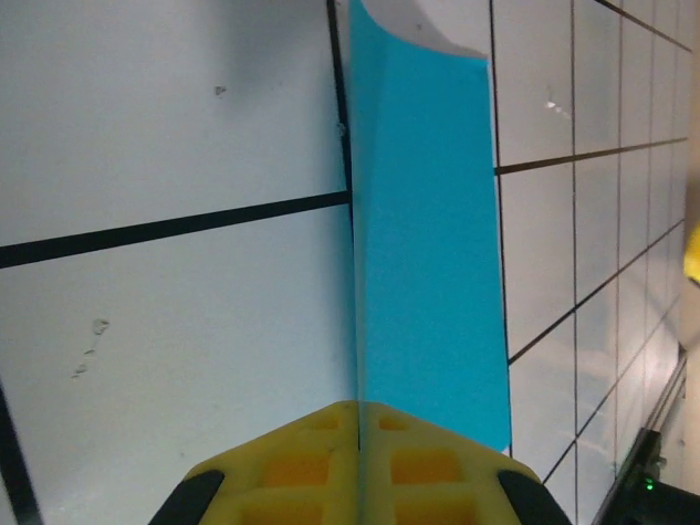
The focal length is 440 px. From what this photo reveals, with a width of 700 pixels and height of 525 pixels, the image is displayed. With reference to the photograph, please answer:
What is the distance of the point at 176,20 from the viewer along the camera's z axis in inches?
3.92

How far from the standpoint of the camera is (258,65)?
11.5 cm

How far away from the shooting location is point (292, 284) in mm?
128

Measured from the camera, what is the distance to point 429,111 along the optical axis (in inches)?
6.59

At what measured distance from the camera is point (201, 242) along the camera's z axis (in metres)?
0.108

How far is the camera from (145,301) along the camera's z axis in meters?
0.099

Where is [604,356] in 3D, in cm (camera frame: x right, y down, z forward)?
(20.7, 7.7, 35.5)

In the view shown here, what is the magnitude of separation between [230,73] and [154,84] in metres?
0.020

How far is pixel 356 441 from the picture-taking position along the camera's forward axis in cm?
7.3

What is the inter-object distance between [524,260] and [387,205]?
0.383ft

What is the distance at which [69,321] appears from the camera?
8.9 cm

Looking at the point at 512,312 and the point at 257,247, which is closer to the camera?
the point at 257,247

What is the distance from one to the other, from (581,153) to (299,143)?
23.2 cm

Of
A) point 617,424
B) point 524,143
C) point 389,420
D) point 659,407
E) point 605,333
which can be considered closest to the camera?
point 389,420

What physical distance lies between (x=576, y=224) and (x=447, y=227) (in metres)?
0.155

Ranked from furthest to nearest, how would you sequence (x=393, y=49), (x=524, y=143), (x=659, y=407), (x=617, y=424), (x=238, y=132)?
(x=659, y=407) > (x=617, y=424) > (x=524, y=143) > (x=393, y=49) > (x=238, y=132)

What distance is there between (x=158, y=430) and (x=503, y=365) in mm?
169

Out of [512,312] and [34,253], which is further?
[512,312]

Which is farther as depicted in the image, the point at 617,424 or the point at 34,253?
the point at 617,424

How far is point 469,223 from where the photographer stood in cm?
19.0

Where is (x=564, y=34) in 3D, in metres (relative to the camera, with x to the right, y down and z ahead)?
(0.125, -0.133, 0.254)

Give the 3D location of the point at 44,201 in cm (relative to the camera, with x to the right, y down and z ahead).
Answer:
(-6.0, -1.2, 8.4)

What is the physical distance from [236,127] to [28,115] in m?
0.044
